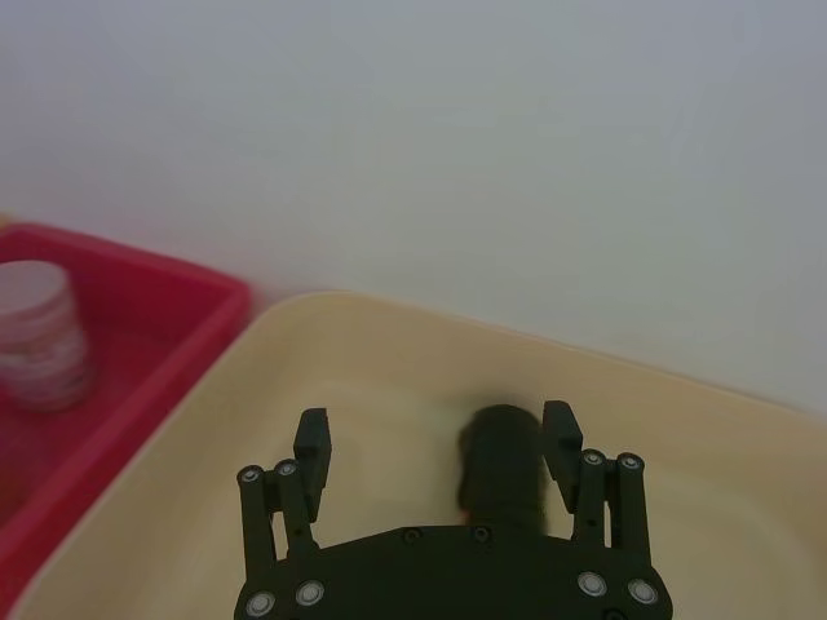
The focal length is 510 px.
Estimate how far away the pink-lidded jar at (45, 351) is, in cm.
30.3
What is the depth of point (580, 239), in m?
0.271
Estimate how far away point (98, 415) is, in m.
0.310
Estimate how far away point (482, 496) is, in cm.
26.1
